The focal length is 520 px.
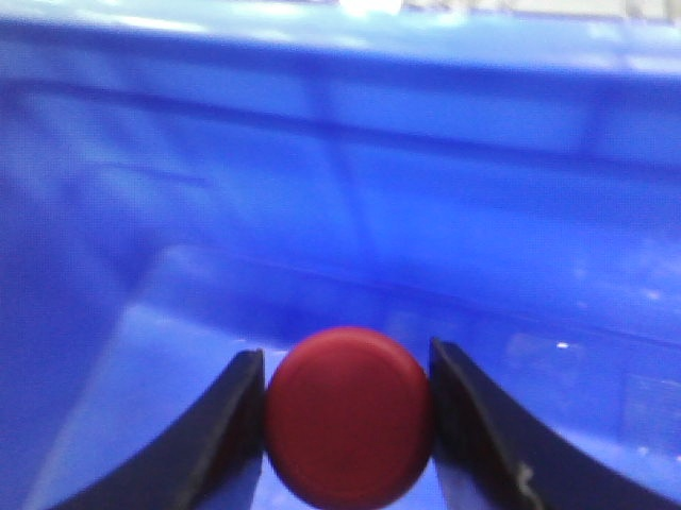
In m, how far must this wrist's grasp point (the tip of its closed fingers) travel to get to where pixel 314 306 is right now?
0.140

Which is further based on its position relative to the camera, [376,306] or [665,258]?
[376,306]

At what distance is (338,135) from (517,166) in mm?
49

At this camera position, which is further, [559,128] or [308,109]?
[308,109]

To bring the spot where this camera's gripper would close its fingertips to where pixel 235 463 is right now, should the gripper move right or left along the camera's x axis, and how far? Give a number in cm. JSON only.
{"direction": "left", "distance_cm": 1.9}

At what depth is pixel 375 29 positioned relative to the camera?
0.391ft

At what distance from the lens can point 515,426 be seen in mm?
80

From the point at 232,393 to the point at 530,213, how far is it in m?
0.103

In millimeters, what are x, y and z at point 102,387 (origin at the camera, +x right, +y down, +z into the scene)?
(-119, 71, 259)

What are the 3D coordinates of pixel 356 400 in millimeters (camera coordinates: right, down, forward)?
(2, 30, 101)

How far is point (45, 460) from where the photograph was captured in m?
0.245

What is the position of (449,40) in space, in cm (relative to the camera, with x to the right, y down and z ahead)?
(2.3, -4.4, 11.3)

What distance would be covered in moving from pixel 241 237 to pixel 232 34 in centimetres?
13.1

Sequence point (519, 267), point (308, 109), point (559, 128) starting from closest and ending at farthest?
point (559, 128) < point (308, 109) < point (519, 267)

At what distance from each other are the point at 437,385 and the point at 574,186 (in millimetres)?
68

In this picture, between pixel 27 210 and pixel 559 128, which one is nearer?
pixel 559 128

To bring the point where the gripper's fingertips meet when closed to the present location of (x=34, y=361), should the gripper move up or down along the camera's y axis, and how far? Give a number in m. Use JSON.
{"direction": "down", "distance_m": 0.020}

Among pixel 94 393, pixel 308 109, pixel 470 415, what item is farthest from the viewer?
pixel 94 393

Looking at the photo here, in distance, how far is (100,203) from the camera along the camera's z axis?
0.793 ft

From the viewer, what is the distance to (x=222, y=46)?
131 mm

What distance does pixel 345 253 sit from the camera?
22.7cm

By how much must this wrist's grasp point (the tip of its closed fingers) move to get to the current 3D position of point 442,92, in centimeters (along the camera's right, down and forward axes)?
(2.2, -6.7, 0.3)

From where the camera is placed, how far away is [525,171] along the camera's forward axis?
0.449ft

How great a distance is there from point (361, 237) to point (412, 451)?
0.116m

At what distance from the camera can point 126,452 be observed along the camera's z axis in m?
0.242

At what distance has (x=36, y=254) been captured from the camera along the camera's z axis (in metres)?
0.222
